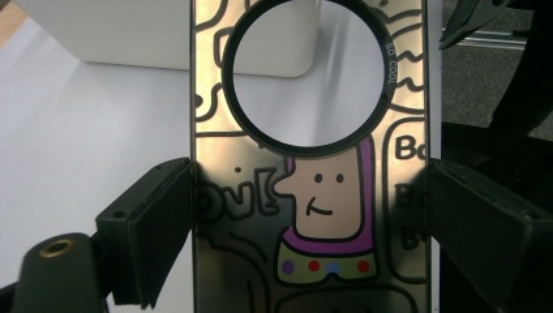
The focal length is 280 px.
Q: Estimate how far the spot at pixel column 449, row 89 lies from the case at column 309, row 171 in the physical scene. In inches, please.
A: Best guess: 40.4 in.
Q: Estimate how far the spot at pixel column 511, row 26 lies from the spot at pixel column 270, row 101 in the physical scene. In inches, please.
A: Best guess: 45.4 in.
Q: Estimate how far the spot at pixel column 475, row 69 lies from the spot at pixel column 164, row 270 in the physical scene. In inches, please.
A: Best guess: 45.5 in.
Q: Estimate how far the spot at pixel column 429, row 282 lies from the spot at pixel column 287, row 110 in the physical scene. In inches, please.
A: Best guess: 7.5 in.
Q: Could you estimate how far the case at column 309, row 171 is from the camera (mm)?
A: 85 mm, roughly.
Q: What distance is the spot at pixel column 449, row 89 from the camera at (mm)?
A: Estimated at 919 mm.
